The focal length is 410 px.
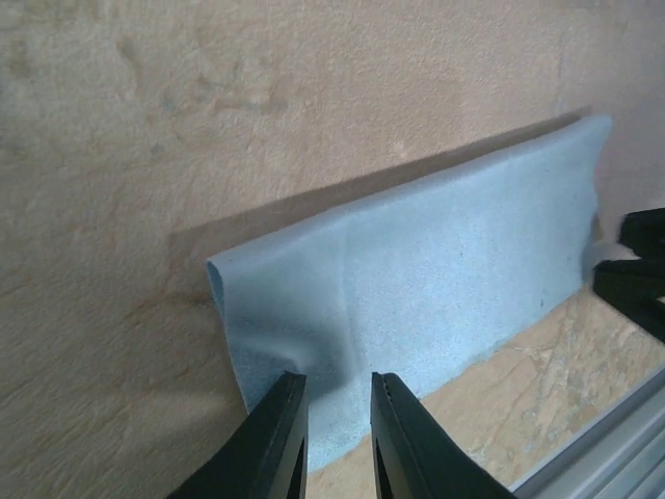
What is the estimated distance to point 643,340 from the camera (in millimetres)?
211

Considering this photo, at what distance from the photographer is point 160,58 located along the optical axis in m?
0.069

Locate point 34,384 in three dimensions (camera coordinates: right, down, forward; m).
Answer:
(-0.051, 0.023, 0.069)

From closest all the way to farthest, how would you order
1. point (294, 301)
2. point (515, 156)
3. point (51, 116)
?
point (51, 116), point (294, 301), point (515, 156)

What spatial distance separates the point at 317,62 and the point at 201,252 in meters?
0.046

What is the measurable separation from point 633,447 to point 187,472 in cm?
27.0

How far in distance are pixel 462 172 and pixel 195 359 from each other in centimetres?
8.1

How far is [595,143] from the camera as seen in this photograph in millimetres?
142

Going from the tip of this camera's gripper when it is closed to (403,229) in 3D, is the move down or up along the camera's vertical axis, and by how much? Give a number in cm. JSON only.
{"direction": "up", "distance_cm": 3.9}

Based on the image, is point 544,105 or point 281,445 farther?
point 544,105

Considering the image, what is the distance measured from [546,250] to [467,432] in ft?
0.228

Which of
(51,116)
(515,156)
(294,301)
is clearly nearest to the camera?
(51,116)

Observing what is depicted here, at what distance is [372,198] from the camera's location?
0.319 ft

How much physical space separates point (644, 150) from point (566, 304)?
0.248ft

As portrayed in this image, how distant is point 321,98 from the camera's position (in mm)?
87

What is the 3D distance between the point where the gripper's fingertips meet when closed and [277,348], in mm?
19

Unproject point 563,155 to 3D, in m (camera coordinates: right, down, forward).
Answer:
(0.075, -0.031, 0.132)

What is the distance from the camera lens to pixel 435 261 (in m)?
0.111

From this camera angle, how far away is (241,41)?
76 millimetres

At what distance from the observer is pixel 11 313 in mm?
65

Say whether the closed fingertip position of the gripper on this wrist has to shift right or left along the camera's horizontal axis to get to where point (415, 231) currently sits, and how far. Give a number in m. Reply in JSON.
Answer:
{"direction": "right", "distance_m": 0.019}

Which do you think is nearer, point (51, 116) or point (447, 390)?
point (51, 116)

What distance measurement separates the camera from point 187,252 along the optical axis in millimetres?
78

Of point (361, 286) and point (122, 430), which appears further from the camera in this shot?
point (361, 286)

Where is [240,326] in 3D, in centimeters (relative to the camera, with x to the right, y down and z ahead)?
(-1.9, 1.6, 8.4)

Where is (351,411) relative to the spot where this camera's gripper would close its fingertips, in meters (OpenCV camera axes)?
(0.003, 0.008, 0.010)

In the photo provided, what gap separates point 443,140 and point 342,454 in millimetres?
88
